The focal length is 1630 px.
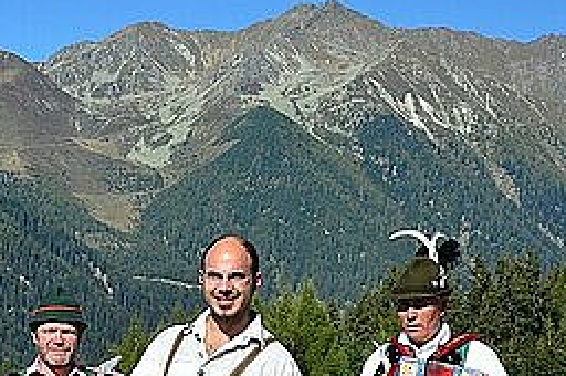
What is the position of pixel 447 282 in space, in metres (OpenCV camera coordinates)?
(0.78, 0.45, 7.77)

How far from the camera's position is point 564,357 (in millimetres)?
76871

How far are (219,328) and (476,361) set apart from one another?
53.6 inches

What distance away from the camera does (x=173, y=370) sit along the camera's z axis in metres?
6.95

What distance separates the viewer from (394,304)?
7.87 meters

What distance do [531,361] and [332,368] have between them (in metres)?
11.9

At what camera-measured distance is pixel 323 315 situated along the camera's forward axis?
72.2m

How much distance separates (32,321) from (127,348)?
62.8 meters

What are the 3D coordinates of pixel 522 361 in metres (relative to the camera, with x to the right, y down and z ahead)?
(11.17, 8.11, 76.30)

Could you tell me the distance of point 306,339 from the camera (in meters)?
69.6

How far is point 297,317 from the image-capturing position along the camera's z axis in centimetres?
7072

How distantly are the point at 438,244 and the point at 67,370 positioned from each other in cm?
194

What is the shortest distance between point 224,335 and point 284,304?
6533cm

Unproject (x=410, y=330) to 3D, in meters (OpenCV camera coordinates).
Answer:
(0.60, 0.68, 7.76)

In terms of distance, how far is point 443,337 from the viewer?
7.79 meters

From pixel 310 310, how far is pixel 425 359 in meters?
64.0

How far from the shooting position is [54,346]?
752cm

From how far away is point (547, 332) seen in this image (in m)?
79.8
